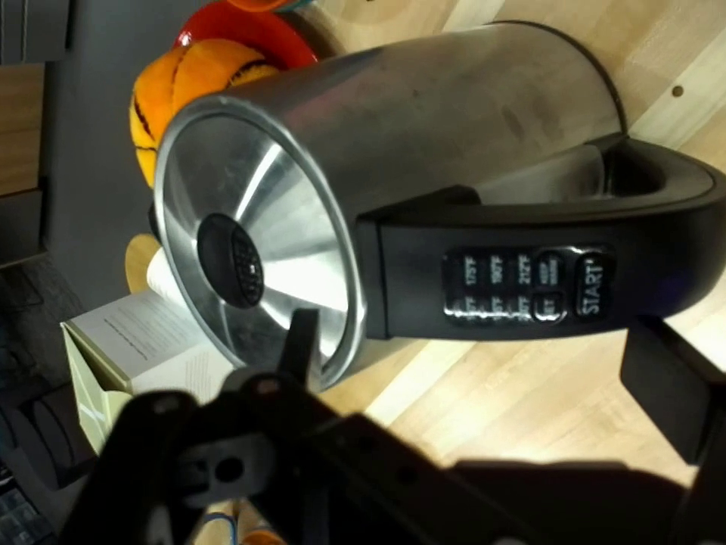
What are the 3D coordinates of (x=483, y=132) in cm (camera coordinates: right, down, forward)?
(4.9, -5.7, 22.4)

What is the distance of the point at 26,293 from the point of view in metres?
4.568

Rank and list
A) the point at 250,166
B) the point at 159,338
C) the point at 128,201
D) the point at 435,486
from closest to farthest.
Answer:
the point at 435,486
the point at 250,166
the point at 159,338
the point at 128,201

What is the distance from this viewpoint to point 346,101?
7.92 inches

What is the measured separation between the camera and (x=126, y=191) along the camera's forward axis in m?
2.944

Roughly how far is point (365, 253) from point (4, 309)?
19.103ft

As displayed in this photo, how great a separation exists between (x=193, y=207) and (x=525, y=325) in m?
0.133

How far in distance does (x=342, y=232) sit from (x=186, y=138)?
8.4 cm

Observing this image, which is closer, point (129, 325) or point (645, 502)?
point (645, 502)

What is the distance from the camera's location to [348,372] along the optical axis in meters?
0.200

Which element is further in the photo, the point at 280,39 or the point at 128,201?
the point at 128,201

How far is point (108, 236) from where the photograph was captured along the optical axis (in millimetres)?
3272

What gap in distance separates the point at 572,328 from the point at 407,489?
0.334ft

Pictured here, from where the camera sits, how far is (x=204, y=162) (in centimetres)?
21.0

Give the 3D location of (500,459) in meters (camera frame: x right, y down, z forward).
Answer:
(0.114, 0.155, 0.458)

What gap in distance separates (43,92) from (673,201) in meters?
3.779

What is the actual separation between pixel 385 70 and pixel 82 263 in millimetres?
3904

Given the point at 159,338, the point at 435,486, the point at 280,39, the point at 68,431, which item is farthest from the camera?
the point at 68,431

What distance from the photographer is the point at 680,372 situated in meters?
0.131

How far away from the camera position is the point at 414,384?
0.501 m

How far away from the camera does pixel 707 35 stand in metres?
0.282

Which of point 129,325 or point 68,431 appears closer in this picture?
point 129,325

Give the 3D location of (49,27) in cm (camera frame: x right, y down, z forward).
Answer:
(-162.4, -127.1, 291.0)
